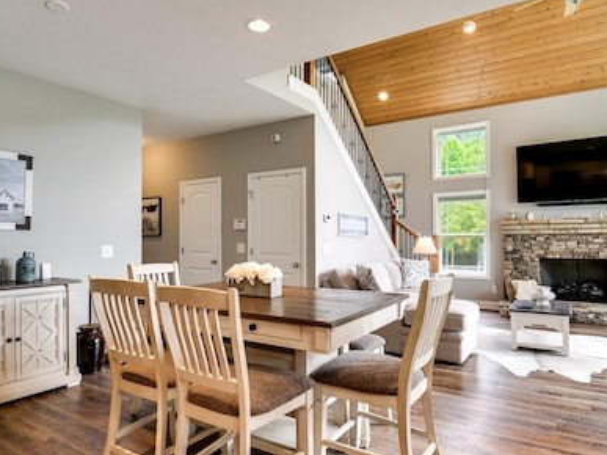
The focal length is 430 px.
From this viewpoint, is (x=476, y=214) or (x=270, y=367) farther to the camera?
(x=476, y=214)

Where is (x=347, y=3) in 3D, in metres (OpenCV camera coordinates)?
(0.27, -1.39, 2.73)

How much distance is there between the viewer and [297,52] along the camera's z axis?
3.43m

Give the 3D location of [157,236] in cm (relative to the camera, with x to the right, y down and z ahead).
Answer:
(-225, 14, 643)

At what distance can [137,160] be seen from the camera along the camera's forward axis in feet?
15.1

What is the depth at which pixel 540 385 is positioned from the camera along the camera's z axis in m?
3.64

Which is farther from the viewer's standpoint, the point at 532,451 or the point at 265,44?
the point at 265,44

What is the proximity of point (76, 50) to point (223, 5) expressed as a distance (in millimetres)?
1371

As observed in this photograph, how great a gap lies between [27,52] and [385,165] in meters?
6.63

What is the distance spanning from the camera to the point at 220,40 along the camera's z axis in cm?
319

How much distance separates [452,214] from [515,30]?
3099 millimetres

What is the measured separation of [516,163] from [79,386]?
7.26 metres

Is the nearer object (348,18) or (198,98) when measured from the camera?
(348,18)

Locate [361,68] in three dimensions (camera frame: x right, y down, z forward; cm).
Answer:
(103, -286, 785)

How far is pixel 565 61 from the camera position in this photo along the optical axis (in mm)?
6790

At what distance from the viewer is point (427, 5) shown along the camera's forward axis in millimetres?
2775

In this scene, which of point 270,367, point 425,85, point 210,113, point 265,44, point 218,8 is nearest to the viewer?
point 270,367

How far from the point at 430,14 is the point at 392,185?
5.74 m

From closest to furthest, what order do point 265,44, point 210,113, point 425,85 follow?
point 265,44 < point 210,113 < point 425,85

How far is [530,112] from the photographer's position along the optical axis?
293 inches

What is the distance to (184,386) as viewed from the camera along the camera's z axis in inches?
72.4

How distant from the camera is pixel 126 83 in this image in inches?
156

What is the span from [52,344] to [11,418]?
2.13 feet
